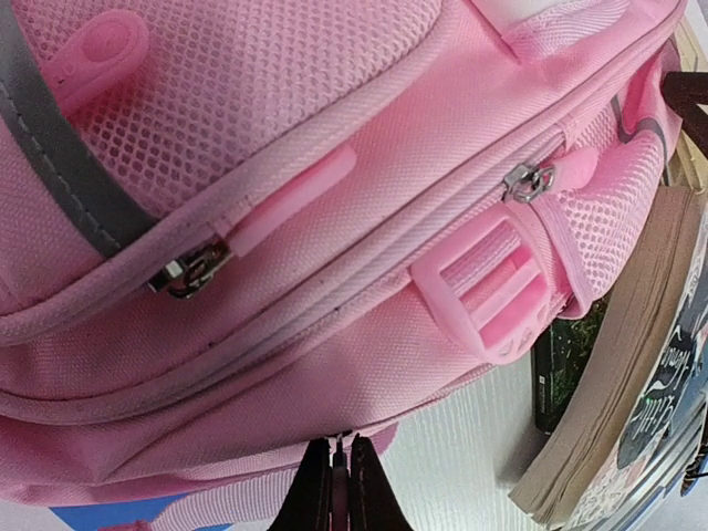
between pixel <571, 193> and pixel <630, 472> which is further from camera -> Pixel <630, 472> is farther.
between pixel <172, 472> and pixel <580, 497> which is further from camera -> Pixel <580, 497> is farther.
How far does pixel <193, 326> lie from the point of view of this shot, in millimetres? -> Estimated at 70 mm.
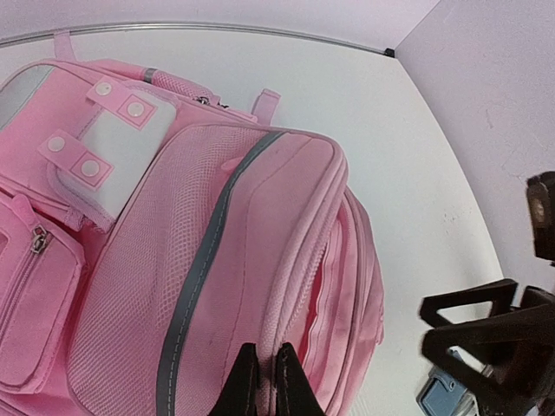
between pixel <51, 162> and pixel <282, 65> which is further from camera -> Pixel <282, 65> is farther.
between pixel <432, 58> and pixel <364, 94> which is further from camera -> Pixel <432, 58> is farther.
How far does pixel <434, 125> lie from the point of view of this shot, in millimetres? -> Estimated at 587 mm.
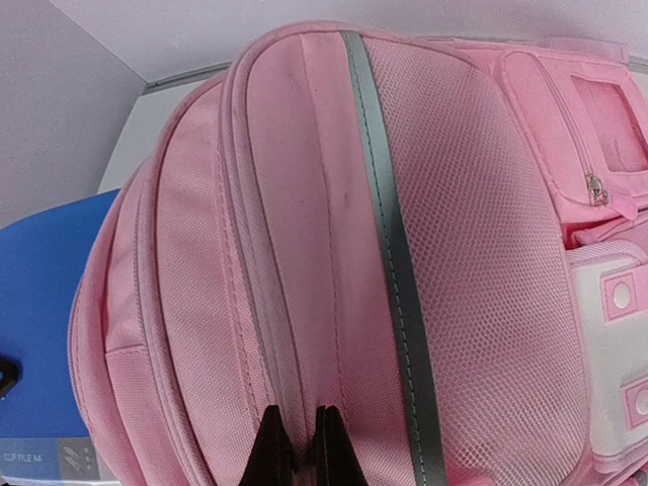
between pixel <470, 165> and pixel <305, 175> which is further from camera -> Pixel <470, 165> is farther.
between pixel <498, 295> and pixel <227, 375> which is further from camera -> Pixel <498, 295> is farther.
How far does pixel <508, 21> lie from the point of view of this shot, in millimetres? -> Estimated at 322 mm.
